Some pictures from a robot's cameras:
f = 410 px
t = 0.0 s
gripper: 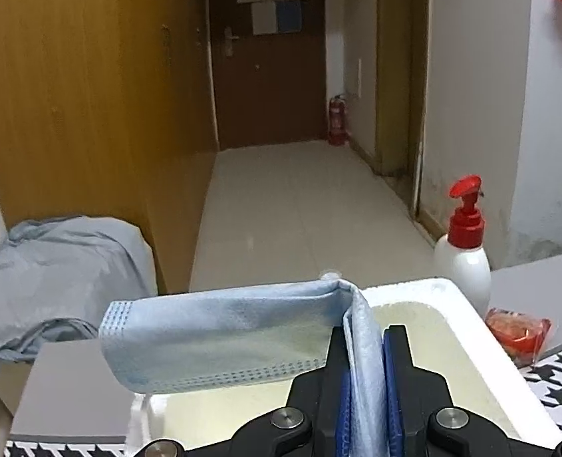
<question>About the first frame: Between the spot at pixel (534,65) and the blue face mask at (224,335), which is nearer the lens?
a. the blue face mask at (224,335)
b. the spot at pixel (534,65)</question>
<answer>a</answer>
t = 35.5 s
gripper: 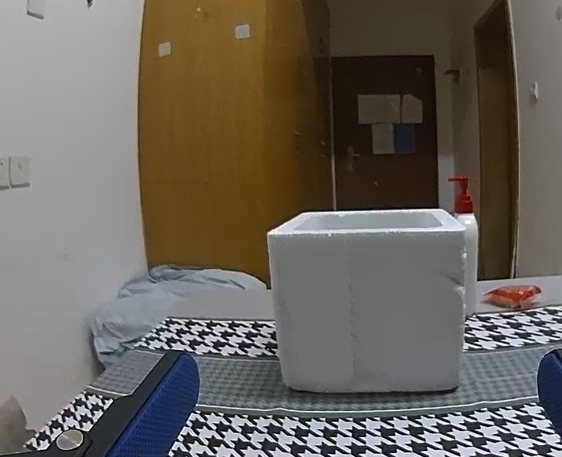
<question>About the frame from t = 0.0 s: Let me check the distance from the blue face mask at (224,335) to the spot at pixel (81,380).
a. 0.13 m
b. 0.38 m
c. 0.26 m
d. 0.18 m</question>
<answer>b</answer>
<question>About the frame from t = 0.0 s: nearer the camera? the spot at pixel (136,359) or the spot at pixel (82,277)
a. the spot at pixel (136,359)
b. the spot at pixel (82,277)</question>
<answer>a</answer>
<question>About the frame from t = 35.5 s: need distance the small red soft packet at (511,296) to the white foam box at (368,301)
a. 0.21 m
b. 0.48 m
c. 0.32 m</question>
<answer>c</answer>
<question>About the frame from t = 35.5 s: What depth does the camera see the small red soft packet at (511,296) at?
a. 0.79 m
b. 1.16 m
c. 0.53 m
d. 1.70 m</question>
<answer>c</answer>
